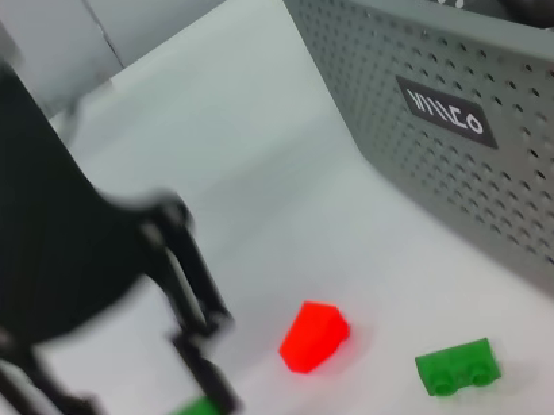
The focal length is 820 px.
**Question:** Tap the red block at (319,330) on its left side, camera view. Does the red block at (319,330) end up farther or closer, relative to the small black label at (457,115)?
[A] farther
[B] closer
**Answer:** B

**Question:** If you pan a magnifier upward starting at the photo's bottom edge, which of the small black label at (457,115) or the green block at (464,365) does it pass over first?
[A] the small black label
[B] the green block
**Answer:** B

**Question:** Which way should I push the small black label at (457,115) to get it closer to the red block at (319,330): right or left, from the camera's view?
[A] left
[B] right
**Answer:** A

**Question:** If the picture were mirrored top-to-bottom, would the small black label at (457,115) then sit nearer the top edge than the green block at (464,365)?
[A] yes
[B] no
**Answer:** B

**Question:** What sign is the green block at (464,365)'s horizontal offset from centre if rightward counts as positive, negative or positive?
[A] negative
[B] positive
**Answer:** B

